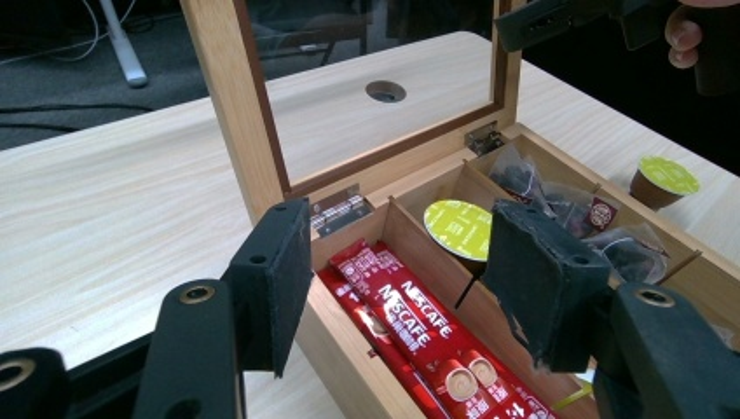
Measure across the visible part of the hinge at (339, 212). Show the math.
True span ≈ 1.9 cm
Opposite edges: (331, 196), (345, 225)
Span in pixels = √((345 - 331)² + (225 - 196)²) = 32 px
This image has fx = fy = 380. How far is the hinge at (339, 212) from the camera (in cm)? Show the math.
Depth = focal length · true span / span in pixels = 380 · 1.9 / 32 = 22.6 cm
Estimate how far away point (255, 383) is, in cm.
22.4
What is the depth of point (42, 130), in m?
1.256
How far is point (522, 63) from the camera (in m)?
0.558
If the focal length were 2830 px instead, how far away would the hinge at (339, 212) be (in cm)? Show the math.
Depth = focal length · true span / span in pixels = 2830 · 1.9 / 32 = 168.0 cm
